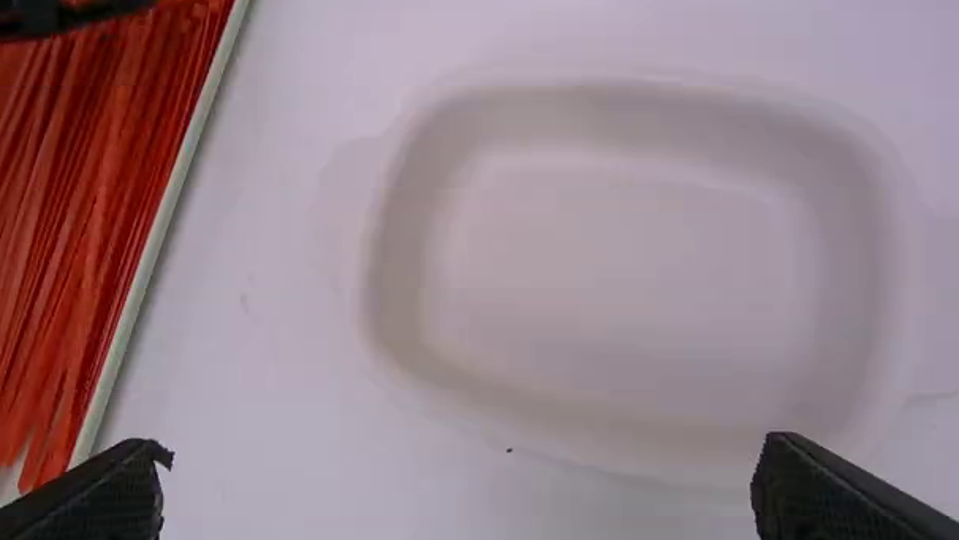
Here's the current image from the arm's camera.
Right now, the white dish at (633, 277) is 17.7 cm from the gripper tips.
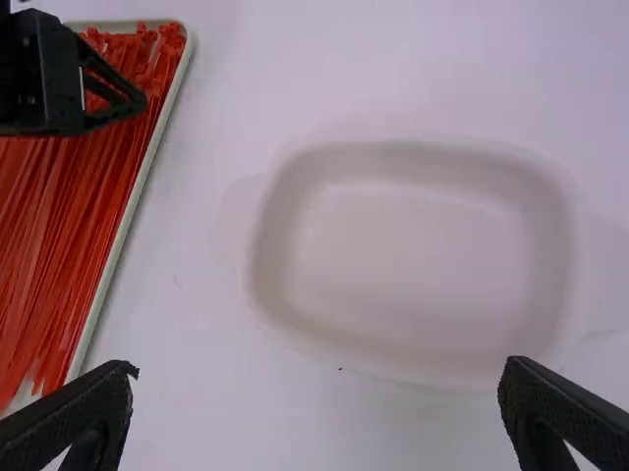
Right now, the white dish at (416, 262) is 17.6 cm from the gripper tips.
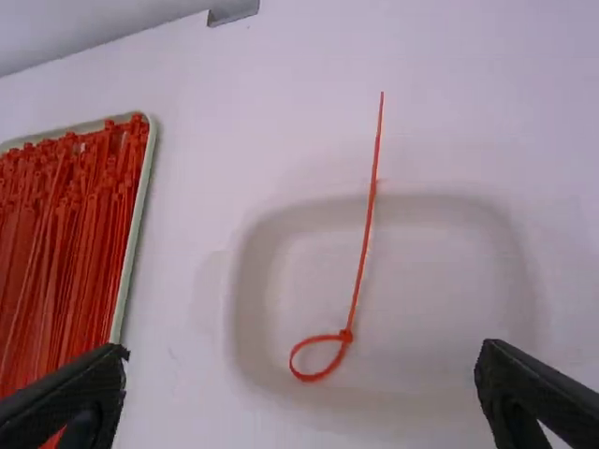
Right now, the small grey bracket is 42.9 cm from the gripper tips.
